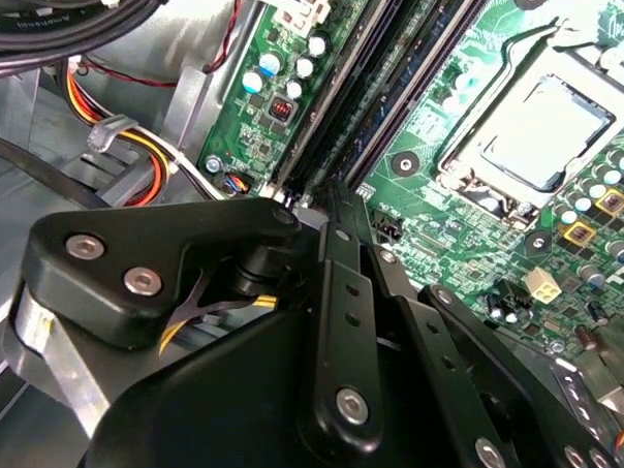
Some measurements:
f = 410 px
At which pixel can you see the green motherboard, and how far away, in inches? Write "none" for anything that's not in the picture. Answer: (475, 225), 8 in
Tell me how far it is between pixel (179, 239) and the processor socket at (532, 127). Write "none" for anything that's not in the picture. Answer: 6 in
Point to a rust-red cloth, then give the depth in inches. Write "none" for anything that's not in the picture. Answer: none
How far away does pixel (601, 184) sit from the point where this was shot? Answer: 7 in
